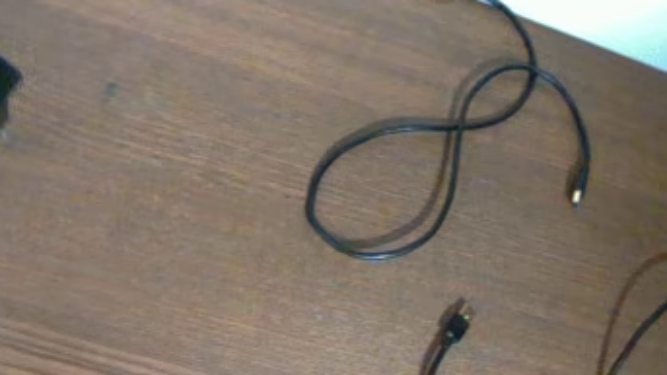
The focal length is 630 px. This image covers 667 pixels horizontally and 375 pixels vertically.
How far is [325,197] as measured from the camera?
1.644 ft

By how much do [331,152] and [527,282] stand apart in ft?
0.645

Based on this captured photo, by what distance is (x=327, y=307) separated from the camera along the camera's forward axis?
0.471 m

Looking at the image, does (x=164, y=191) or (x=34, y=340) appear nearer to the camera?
(x=34, y=340)

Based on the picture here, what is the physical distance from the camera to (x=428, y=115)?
1.805 feet

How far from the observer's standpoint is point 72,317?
1.407 feet

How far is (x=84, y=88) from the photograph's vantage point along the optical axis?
48.6cm

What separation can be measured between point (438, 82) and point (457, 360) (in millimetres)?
243

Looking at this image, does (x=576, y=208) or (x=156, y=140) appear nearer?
(x=156, y=140)

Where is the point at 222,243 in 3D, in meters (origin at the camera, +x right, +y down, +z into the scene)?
(-0.081, 0.042, 0.469)

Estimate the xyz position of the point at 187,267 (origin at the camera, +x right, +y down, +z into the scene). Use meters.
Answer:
(-0.104, 0.058, 0.458)

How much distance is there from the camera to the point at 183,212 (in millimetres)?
470

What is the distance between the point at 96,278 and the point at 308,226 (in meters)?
0.155

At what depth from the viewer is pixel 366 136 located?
1.719 feet

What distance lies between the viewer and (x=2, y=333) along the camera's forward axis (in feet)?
1.365

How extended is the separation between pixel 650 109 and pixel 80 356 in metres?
0.555

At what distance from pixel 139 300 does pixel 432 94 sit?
0.298 meters

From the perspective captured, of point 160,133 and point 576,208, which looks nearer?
point 160,133

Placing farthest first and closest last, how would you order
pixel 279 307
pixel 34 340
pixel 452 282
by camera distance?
pixel 452 282 → pixel 279 307 → pixel 34 340

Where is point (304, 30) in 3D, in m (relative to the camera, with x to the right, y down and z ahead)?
(-0.024, -0.133, 0.549)

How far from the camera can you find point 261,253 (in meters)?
0.474

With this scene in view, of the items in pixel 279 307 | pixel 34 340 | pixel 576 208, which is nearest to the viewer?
pixel 34 340
